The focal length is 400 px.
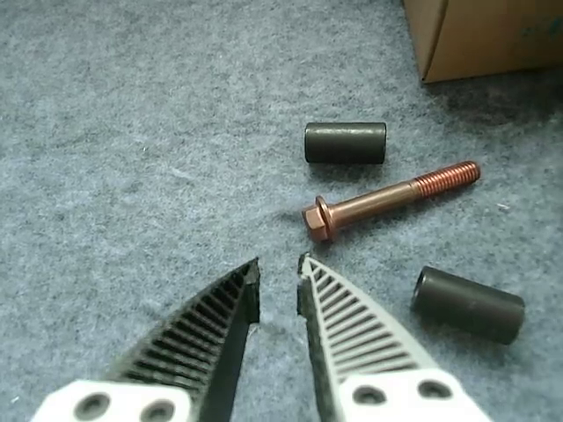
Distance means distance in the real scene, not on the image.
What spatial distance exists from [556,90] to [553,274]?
0.274 feet

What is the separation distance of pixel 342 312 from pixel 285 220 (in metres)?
0.075

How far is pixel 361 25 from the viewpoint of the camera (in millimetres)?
206

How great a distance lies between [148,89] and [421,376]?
0.195 metres

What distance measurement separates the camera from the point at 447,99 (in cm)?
18.3

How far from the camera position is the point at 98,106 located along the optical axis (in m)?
0.217

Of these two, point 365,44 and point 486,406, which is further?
point 365,44

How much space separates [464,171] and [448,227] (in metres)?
0.024

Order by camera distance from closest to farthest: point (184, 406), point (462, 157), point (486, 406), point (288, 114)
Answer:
1. point (184, 406)
2. point (486, 406)
3. point (462, 157)
4. point (288, 114)

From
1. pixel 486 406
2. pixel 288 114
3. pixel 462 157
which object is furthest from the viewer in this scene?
pixel 288 114

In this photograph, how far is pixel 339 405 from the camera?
0.076 m

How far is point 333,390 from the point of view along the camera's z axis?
8.0 centimetres

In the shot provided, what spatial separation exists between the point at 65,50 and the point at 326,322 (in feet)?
0.756

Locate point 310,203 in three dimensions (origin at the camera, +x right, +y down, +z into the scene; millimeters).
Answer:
(13, -3, 177)

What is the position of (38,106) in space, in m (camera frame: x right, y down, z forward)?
(-0.137, -0.059, 0.225)

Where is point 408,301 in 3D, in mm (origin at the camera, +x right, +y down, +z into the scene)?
(50, 36, 156)

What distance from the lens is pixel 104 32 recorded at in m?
0.237

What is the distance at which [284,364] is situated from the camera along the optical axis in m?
0.155

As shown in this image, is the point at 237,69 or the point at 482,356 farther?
the point at 237,69

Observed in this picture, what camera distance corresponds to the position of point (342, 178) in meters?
0.178

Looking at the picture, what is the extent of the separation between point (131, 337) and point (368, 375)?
0.398ft

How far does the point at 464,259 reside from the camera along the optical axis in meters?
0.158

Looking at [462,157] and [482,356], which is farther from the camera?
[462,157]
